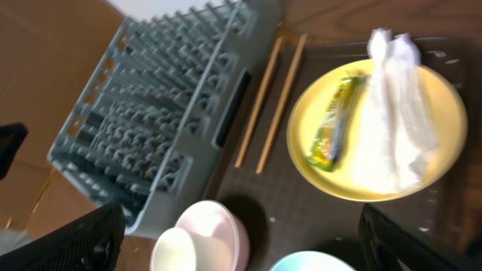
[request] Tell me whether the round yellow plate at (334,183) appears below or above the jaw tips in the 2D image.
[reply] Above
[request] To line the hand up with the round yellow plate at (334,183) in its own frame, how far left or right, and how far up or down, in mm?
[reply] 115 millimeters to the right, then 106 millimeters down
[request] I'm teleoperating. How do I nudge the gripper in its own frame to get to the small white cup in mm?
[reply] 62 millimeters to the left, then 173 millimeters down, then 131 millimeters forward
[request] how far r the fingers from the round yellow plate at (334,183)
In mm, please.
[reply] Approx. 234 millimeters
